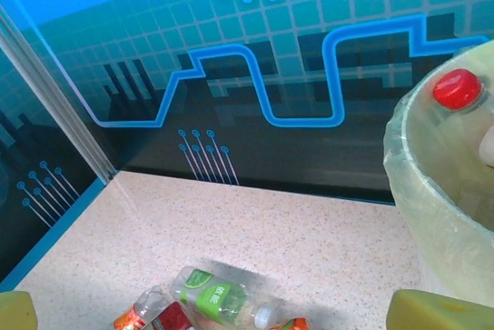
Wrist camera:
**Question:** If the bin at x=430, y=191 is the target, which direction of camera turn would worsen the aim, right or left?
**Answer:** left

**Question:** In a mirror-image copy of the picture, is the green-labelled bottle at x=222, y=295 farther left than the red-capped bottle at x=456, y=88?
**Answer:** no

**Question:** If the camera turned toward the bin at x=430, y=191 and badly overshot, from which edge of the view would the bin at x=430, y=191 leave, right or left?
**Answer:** left

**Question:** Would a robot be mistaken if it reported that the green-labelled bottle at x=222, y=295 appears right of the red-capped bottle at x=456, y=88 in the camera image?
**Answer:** yes

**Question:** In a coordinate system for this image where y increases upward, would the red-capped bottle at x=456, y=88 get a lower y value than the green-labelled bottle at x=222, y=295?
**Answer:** no

